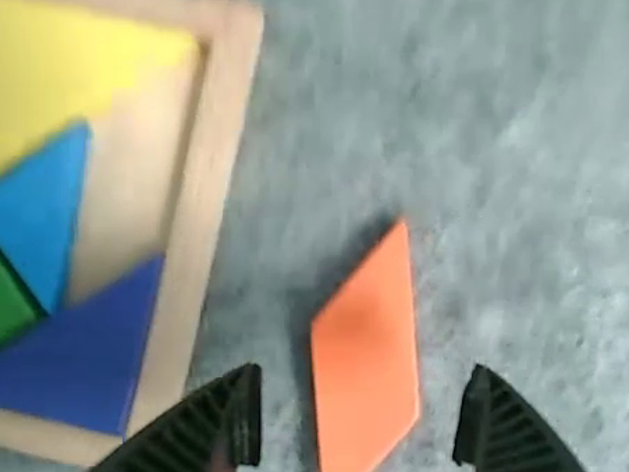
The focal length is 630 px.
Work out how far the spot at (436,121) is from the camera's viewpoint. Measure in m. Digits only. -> 0.156
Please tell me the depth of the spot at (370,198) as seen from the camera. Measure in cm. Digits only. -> 15.7
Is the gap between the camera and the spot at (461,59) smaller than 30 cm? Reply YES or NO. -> YES.
